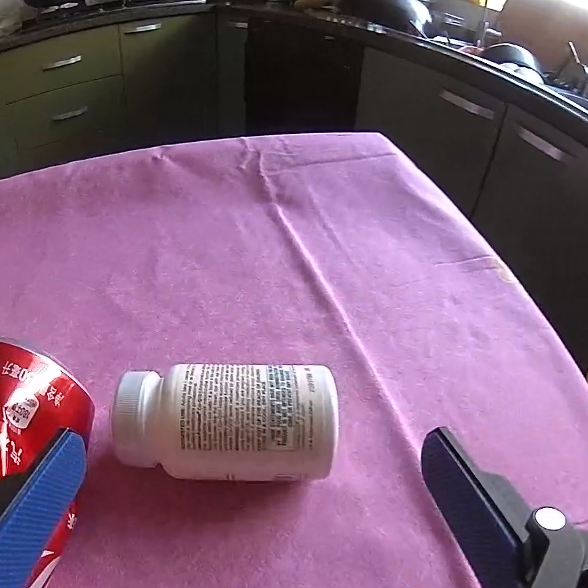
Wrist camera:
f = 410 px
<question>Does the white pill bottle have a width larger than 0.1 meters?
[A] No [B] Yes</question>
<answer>[A] No</answer>
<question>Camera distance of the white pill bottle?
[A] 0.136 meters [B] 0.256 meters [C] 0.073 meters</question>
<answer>[A] 0.136 meters</answer>
